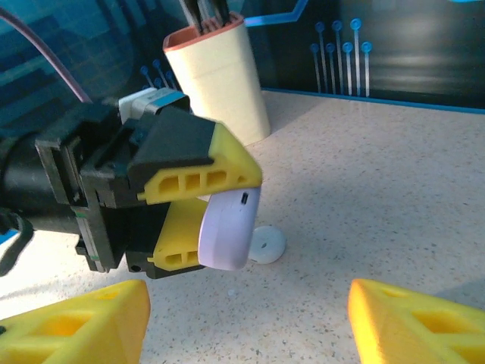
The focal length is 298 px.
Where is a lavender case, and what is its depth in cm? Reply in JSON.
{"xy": [231, 228], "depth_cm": 15.3}
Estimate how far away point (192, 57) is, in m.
0.44
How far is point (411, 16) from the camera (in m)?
0.45
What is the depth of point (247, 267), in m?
0.35
